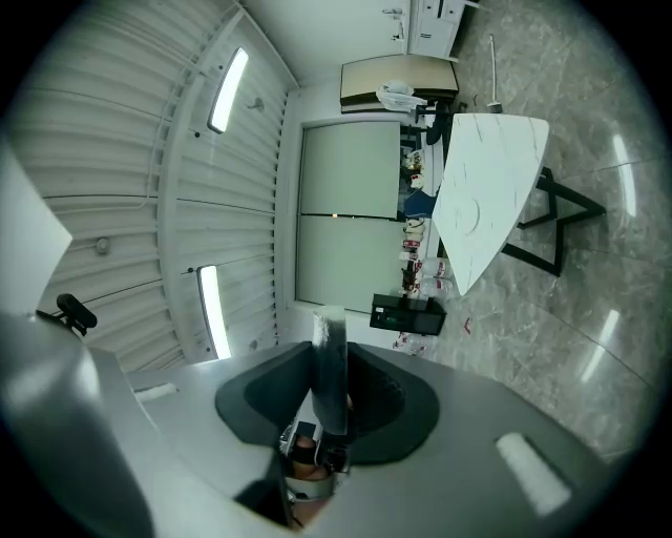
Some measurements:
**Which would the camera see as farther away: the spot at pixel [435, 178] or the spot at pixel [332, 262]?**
The spot at pixel [332, 262]

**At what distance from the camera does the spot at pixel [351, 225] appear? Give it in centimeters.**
283 cm

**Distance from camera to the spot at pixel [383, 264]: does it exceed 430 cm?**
No

